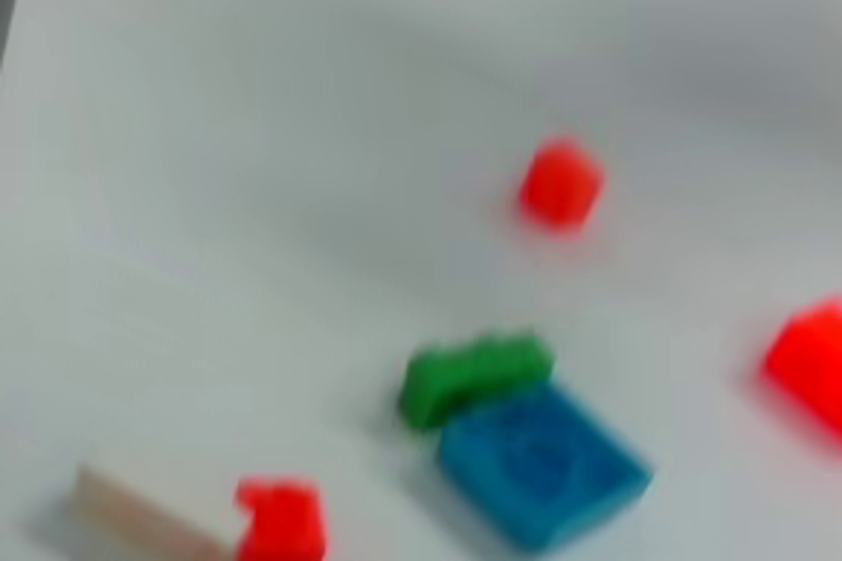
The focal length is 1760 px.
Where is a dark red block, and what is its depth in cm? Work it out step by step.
Location: (285, 542)
Edge pixels: (251, 529), (323, 529)
Size in the image = 323 − 251 = 72 px
Real size ≈ 1.4 cm
Depth = focal length × real size ÷ size in the image = 1760 × 1.4 ÷ 72 = 34.2 cm
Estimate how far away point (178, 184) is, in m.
0.410
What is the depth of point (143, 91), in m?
0.433
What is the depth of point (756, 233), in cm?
45.0
